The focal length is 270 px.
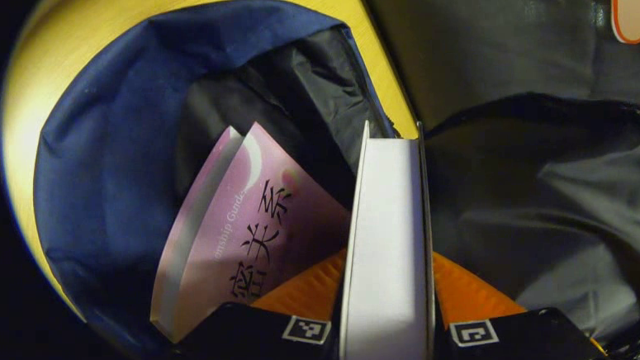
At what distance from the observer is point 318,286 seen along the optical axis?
117 millimetres

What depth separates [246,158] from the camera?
0.126m

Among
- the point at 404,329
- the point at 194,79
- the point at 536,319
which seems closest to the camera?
the point at 536,319

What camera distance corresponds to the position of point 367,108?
19.9cm

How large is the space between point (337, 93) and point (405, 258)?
0.450 feet

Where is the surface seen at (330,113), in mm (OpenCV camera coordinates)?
(7, -54, 186)

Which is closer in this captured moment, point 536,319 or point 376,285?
point 536,319

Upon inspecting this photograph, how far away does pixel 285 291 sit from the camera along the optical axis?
0.113 m

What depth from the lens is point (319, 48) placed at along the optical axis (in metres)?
0.156

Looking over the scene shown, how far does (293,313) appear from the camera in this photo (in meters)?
0.095

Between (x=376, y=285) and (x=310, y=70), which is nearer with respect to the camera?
(x=376, y=285)

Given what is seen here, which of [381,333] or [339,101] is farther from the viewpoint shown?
[339,101]

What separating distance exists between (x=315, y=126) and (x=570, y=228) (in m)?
0.187

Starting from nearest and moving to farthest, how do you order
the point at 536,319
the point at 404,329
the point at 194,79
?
the point at 536,319 → the point at 404,329 → the point at 194,79

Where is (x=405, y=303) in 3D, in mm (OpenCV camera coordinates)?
(33, 64, 101)

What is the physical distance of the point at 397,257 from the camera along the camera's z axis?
4.71 inches

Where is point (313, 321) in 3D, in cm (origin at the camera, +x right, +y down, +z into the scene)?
(-0.6, 5.9, 8.5)

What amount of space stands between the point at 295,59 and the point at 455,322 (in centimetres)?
18.9

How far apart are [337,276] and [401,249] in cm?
3.5

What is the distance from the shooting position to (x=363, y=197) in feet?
0.483

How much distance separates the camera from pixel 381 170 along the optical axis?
157 millimetres

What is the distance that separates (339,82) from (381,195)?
10.0cm

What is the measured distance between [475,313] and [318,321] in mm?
60
